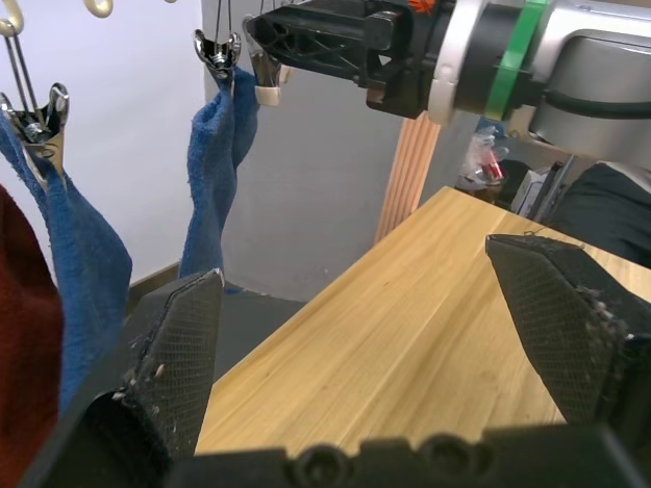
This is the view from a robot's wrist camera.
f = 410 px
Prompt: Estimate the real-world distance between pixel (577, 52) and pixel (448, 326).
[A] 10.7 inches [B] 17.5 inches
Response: A

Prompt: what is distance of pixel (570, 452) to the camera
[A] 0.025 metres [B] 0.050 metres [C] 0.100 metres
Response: B

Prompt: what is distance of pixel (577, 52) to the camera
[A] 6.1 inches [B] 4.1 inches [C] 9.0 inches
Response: A

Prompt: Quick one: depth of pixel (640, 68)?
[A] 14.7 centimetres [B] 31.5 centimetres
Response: A

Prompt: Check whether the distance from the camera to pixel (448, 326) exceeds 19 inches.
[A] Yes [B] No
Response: B

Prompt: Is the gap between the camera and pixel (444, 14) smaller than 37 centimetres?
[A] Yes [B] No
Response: A

